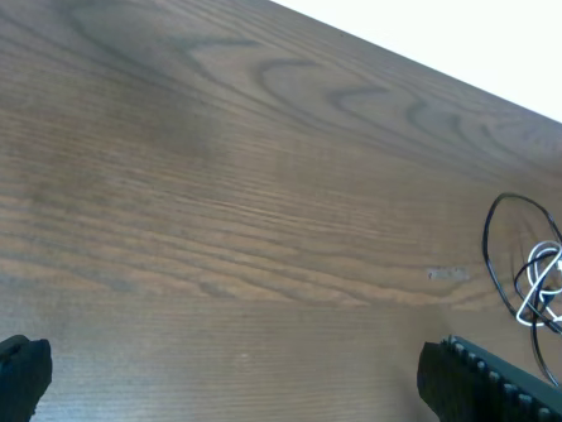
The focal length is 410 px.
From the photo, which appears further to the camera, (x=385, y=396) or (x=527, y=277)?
(x=527, y=277)

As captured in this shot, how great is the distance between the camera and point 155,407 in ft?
1.088

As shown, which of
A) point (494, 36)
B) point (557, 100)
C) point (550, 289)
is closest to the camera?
point (494, 36)

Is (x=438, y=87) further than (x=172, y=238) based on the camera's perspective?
Yes

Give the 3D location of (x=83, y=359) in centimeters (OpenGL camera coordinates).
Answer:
(-15.7, -11.8, -30.9)

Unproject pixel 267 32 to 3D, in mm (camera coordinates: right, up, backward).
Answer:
(-17, 208, -479)

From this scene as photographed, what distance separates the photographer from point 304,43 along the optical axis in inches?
20.00

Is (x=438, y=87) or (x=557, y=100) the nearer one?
(x=438, y=87)

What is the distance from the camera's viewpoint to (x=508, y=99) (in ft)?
2.412

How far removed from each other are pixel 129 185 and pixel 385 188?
1.049 ft

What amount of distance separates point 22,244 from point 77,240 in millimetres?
41

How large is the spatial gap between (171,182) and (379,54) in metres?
0.362

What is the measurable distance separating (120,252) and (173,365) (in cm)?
10.9

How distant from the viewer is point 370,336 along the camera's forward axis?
0.471 meters

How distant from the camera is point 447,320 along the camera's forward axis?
21.46 inches

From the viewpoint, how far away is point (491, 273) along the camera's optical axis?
2.013 feet

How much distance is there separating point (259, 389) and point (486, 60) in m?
0.555

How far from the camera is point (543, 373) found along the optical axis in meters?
0.631

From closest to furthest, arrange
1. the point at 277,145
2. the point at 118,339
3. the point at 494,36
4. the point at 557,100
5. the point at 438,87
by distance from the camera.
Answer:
the point at 118,339 < the point at 277,145 < the point at 494,36 < the point at 438,87 < the point at 557,100

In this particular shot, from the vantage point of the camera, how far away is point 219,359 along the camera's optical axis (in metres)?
0.370

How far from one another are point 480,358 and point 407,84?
0.571 m

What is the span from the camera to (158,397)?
13.17 inches

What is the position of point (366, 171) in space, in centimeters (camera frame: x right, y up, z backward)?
(10.4, 4.9, -52.2)
